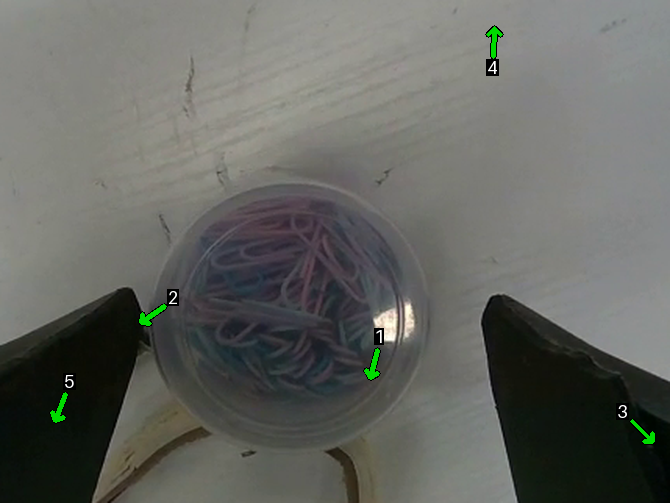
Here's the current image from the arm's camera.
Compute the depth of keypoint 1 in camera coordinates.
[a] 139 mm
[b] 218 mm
a
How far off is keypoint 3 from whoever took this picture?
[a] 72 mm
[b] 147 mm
a
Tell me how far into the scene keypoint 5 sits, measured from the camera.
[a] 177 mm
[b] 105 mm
b
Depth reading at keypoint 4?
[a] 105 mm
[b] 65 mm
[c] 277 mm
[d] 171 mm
d
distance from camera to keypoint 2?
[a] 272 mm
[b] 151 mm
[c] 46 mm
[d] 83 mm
b
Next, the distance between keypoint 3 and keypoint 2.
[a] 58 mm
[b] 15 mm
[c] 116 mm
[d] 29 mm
c
